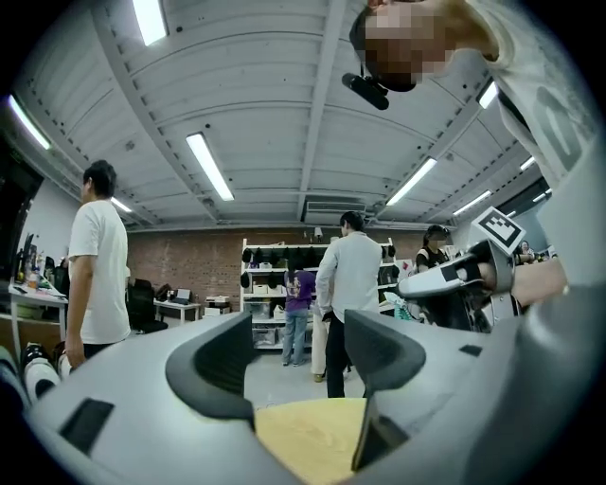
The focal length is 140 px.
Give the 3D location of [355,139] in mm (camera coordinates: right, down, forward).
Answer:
(739, -1428, 1661)

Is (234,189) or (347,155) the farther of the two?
(234,189)

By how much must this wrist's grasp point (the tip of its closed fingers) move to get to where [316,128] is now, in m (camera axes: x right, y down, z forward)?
(0.160, -1.360, 1.263)

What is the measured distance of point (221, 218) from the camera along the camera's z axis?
335.2 centimetres

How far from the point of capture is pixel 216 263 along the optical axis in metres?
2.932

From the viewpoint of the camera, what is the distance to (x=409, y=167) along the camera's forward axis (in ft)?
6.648

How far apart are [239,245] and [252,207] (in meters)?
0.923

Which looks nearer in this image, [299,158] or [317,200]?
[299,158]

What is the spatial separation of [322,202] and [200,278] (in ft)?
10.230

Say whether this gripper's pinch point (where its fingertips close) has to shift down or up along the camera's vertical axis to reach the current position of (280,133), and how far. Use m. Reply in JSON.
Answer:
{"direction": "up", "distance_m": 1.458}

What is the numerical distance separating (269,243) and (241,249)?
2.100ft

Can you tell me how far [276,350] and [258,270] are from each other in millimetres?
1464

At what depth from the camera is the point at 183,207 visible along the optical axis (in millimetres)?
2793

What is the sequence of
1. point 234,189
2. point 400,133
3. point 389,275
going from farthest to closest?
point 389,275
point 234,189
point 400,133

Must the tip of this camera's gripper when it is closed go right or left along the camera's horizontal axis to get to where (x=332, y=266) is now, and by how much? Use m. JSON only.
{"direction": "right", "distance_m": 0.206}

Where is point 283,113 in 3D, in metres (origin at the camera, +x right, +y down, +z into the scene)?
(-0.210, -1.493, 1.307)

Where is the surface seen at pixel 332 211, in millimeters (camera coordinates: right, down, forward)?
(646, -657, 2926)

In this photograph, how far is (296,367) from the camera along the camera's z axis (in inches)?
64.16

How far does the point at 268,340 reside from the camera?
2038mm

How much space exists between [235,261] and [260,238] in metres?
0.789

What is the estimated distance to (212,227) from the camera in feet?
10.276

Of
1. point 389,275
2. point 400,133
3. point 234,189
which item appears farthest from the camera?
point 389,275

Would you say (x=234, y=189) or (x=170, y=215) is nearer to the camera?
(x=234, y=189)

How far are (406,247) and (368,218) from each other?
1.566 metres

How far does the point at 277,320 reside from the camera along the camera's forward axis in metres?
2.115

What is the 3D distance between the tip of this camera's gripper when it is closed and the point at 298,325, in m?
2.051

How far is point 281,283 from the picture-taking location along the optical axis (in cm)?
238.0
